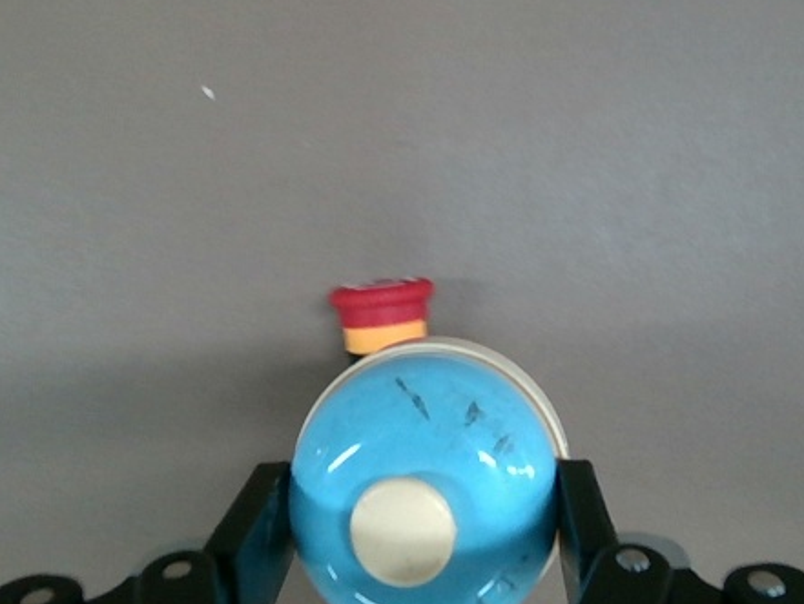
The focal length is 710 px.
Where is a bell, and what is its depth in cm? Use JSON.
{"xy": [423, 510], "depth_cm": 13.1}
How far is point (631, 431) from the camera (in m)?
0.276
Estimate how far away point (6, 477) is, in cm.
27.5
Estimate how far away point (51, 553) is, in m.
0.273
